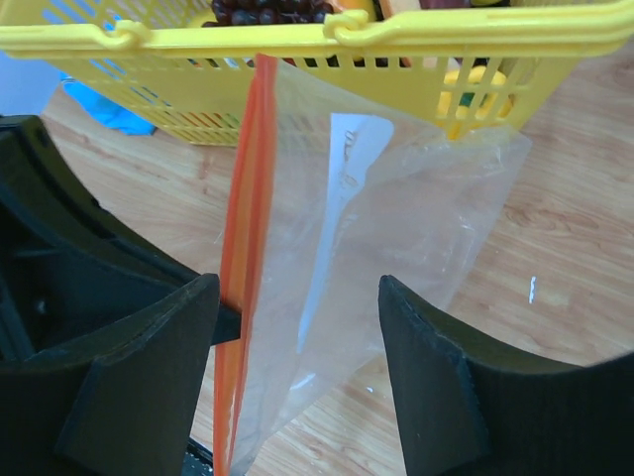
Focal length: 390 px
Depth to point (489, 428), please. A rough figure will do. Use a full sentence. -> The camera sees point (489, 428) at a depth of 0.06 m.
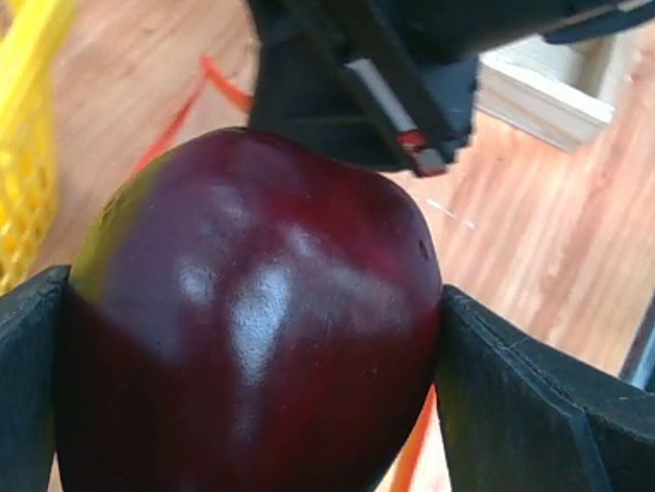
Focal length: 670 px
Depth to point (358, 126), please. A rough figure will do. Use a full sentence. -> The camera sees point (358, 126) at a depth of 0.23 m.
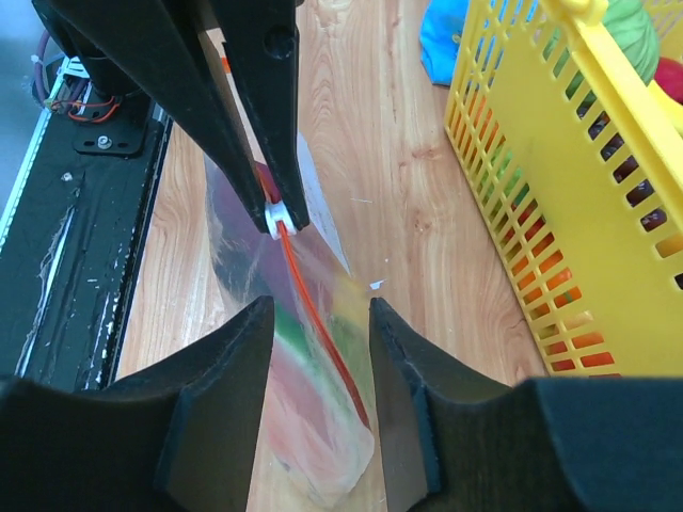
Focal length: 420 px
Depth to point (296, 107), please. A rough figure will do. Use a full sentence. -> The camera sees point (296, 107) at a depth of 0.12 m.
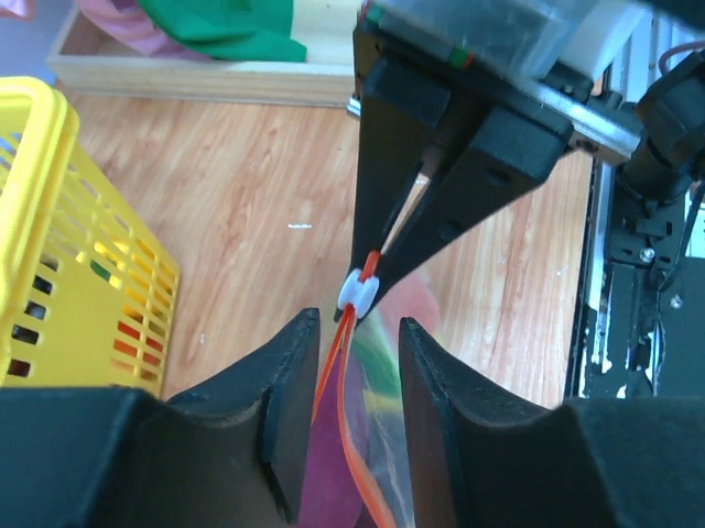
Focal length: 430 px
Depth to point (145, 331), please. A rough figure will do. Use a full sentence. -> The camera sees point (145, 331) at a depth of 0.38 m.
